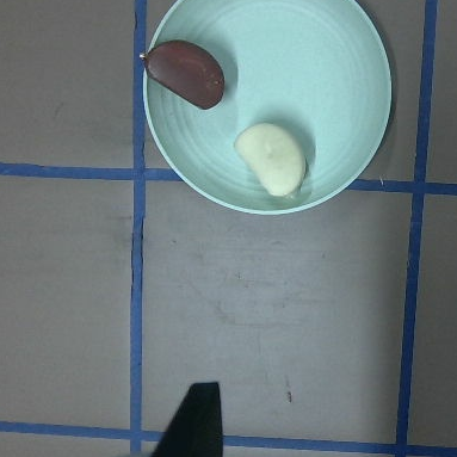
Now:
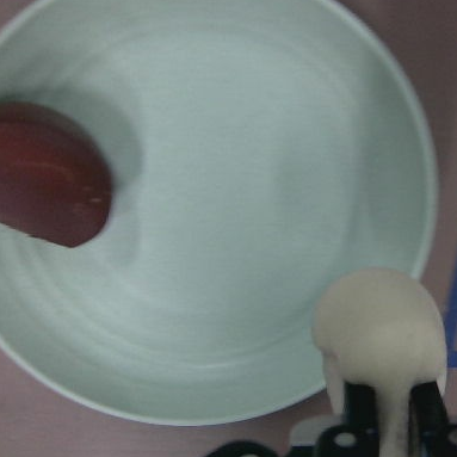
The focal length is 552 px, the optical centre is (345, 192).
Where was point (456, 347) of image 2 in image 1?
[426, 180]
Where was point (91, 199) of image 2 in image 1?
[214, 82]
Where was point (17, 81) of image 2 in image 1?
[177, 34]
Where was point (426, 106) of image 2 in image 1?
[386, 32]
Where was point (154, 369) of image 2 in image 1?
[247, 190]
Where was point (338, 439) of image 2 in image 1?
on the gripper
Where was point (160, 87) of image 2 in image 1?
[244, 34]
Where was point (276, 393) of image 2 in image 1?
[313, 197]
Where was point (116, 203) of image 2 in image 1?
[224, 98]
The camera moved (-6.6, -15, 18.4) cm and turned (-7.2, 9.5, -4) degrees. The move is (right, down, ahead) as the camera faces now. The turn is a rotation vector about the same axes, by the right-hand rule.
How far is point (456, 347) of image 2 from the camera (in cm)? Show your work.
Same point in image 1: (426, 180)
Lens distortion: small
Without the rotation = (426, 180) rotated by (7.2, -9.5, 4) degrees = (337, 113)
Disparity in y = 113 - 347 = -234 px
Pixels from centre = 113 - 192 = -79 px
Depth = (focal length · move down - pixels from centre · move ahead) / disparity = (552 · (-15) - (-79) · 18.4) / (-234) = (-8280 - (-1453.6)) / (-234) = -6826.4 / (-234) = 29.2 cm
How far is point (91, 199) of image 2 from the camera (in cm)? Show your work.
Same point in image 1: (214, 82)
Lens distortion: small
Without the rotation = (214, 82) rotated by (7.2, -9.5, 4) degrees = (117, -14)
Disparity in y = -14 - 199 = -213 px
Pixels from centre = -14 - 192 = -206 px
Depth = (focal length · move down - pixels from centre · move ahead) / disparity = (552 · (-15) - (-206) · 18.4) / (-213) = (-8280 - (-3790.4)) / (-213) = -4489.6 / (-213) = 21.1 cm
